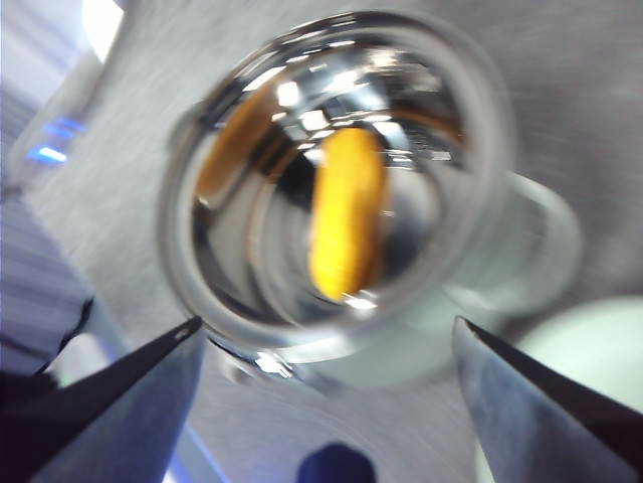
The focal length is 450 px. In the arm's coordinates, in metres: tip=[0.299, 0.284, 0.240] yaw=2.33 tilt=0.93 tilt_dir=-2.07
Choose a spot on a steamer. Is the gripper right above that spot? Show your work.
Steamer: pixel (190, 201)
Spot straight below the gripper: (452, 422)
Gap right in the picture ≈ -0.145 m
Gap up in the picture ≈ 0.138 m
Picture right, in the arm's axes = (cos(yaw), sin(yaw)) = (cos(2.33), sin(2.33)) = (-0.688, 0.725)
Picture up, in the arm's axes = (-sin(yaw), cos(yaw)) = (-0.725, -0.688)
Move = gap right × picture right + gap up × picture up = -0.145 × (-0.688, 0.725) + 0.138 × (-0.725, -0.688) = (0.000, -0.200) m
Target = tip + move = (0.299, 0.284) + (0.000, -0.200) = (0.299, 0.084) m
Distance to move = √(0.000² + (-0.200)²) = 0.200 m
Lined up (within 0.02 m)? 0.200 ≥ 0.02, so no
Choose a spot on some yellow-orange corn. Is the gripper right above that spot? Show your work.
Yellow-orange corn: pixel (348, 211)
Spot straight below the gripper: (452, 422)
Gap right in the picture ≈ -0.039 m
Gap up in the picture ≈ 0.125 m
Picture right, in the arm's axes = (cos(yaw), sin(yaw)) = (cos(2.33), sin(2.33)) = (-0.688, 0.725)
Picture up, in the arm's axes = (-sin(yaw), cos(yaw)) = (-0.725, -0.688)
Move = gap right × picture right + gap up × picture up = -0.039 × (-0.688, 0.725) + 0.125 × (-0.725, -0.688) = (-0.064, -0.114) m
Target = tip + move = (0.299, 0.284) + (-0.064, -0.114) = (0.235, 0.170) m
Distance to move = √((-0.064)² + (-0.114)²) = 0.131 m
Lined up (within 0.02 m)? 0.131 ≥ 0.02, so no
